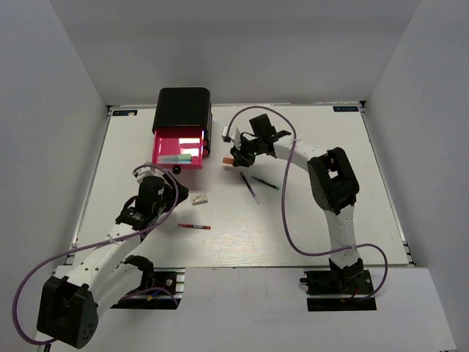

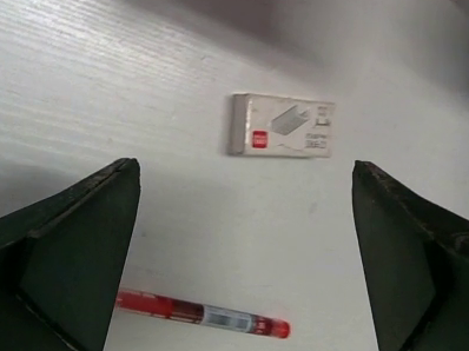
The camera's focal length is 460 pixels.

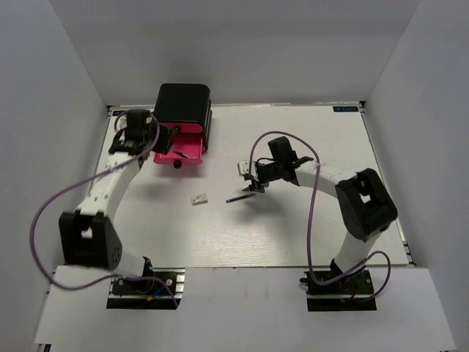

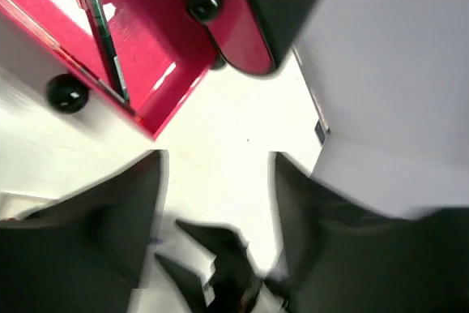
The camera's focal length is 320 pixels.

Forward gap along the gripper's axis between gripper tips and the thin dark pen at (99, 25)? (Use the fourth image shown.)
0.137 m
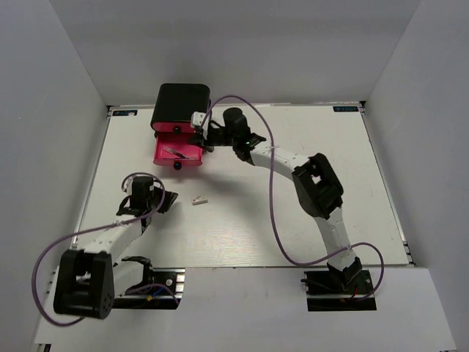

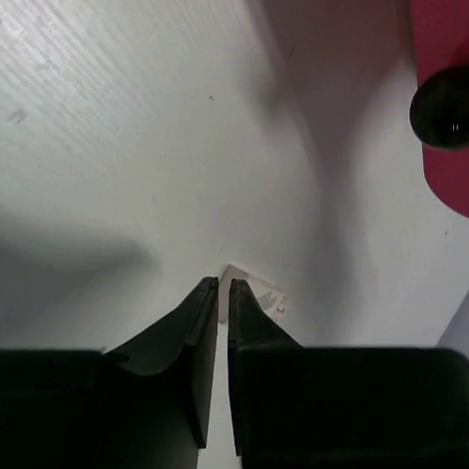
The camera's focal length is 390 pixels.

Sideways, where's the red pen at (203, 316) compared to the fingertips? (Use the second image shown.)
left by 0.023 m
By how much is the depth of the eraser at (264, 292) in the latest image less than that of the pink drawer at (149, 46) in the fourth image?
0.071 m
